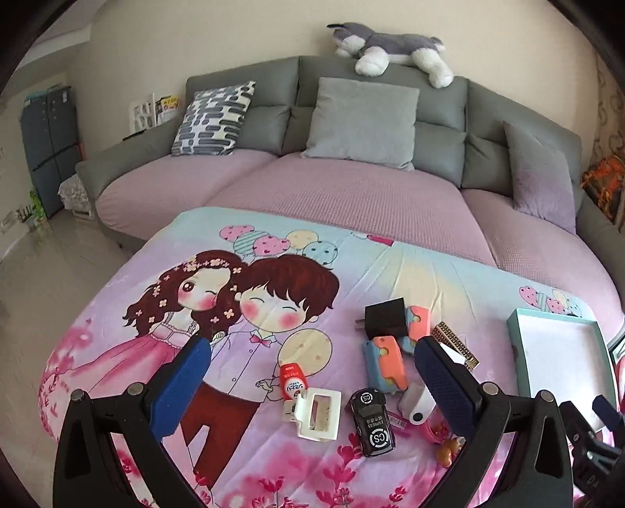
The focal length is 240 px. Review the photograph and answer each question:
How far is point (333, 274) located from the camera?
0.36 metres

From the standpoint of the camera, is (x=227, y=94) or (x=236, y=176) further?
(x=227, y=94)

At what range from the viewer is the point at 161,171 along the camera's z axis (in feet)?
2.66

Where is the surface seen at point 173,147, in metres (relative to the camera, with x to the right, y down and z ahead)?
(-0.687, -0.605, 0.943)

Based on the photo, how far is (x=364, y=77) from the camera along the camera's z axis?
0.74 m

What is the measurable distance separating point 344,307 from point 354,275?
6.4 cm

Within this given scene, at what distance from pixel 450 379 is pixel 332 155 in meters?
0.82

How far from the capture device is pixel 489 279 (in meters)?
0.35

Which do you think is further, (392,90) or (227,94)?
(227,94)

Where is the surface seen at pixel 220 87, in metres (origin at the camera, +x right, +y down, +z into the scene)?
(-0.471, -0.936, 0.911)

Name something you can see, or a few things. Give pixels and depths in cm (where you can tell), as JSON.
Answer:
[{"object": "white charger", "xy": [417, 403], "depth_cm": 18.6}, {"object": "gold patterned bar", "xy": [455, 340], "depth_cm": 25.5}, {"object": "teal tray", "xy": [563, 352]}]

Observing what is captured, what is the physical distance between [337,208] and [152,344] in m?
0.45

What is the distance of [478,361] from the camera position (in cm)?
22.7

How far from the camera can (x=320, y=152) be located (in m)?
0.77

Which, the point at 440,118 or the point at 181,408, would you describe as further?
the point at 440,118

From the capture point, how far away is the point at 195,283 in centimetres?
33.2

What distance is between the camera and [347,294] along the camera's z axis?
0.33 m

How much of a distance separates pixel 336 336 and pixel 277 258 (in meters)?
0.16
